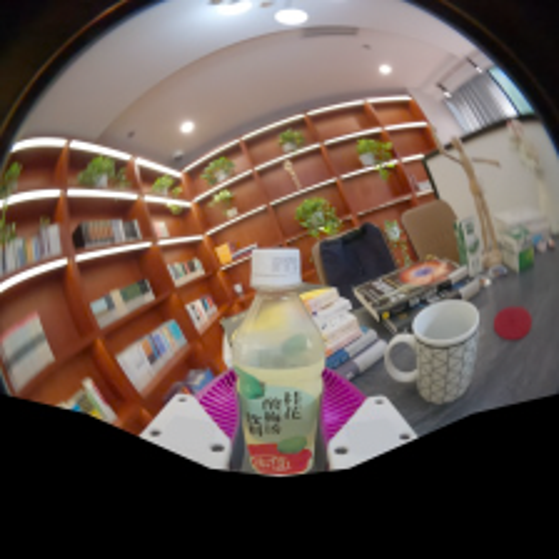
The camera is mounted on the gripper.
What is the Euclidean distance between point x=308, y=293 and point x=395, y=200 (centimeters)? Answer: 221.6 cm
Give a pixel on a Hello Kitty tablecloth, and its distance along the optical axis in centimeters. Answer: can't see any Hello Kitty tablecloth
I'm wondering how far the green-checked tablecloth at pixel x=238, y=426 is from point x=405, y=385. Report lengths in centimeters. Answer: no green-checked tablecloth in this image
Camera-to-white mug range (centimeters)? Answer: 14.0 cm
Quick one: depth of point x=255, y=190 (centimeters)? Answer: 225.7 cm
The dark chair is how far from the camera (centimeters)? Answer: 91.1 cm
